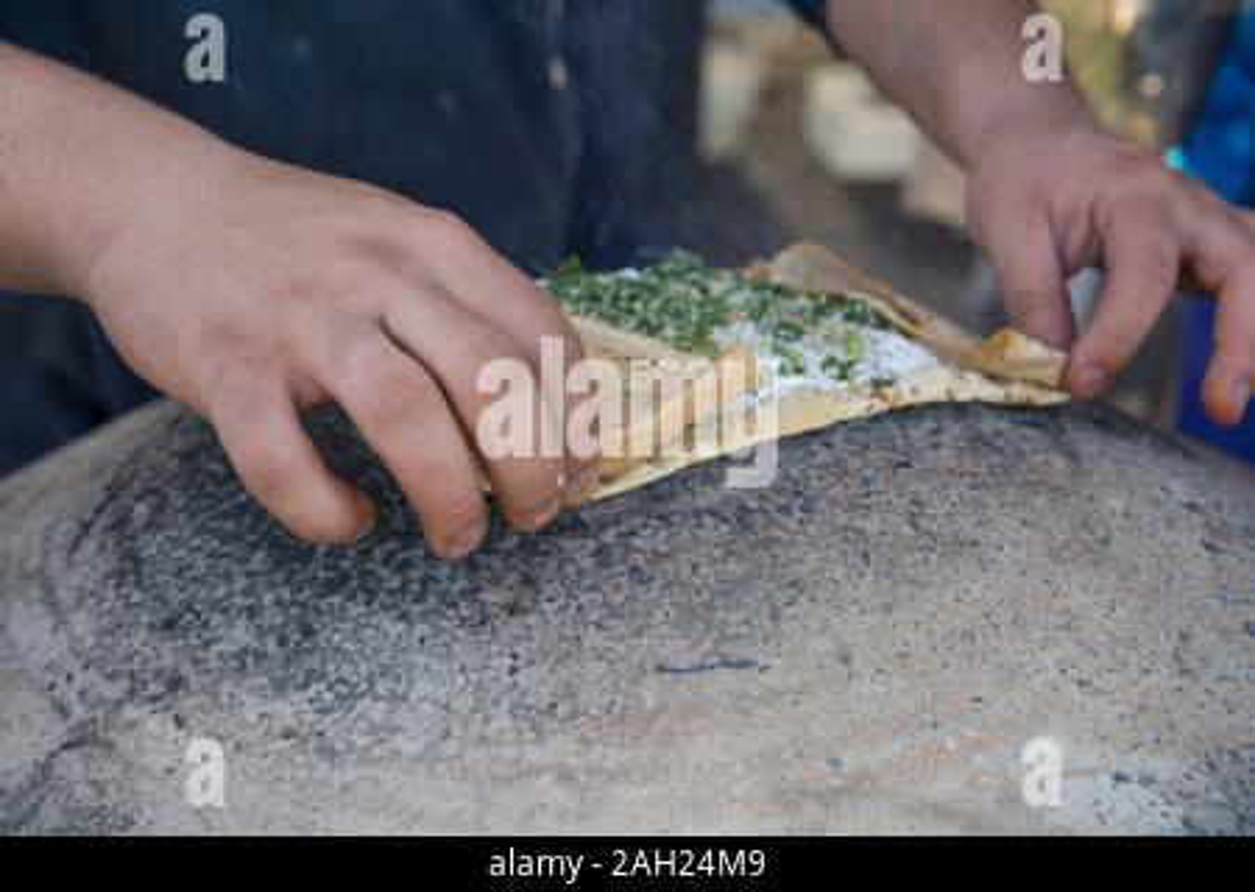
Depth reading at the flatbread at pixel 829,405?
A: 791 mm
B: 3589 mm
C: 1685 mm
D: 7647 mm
A
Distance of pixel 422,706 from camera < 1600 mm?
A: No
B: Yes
B
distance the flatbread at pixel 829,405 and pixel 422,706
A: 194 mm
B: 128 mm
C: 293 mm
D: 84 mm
A
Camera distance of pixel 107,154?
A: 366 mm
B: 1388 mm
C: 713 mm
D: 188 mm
C
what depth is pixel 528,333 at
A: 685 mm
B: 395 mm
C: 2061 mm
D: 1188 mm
A
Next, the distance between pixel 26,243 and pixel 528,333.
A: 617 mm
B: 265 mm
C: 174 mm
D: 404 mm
C
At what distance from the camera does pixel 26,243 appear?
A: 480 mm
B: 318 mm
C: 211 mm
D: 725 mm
D
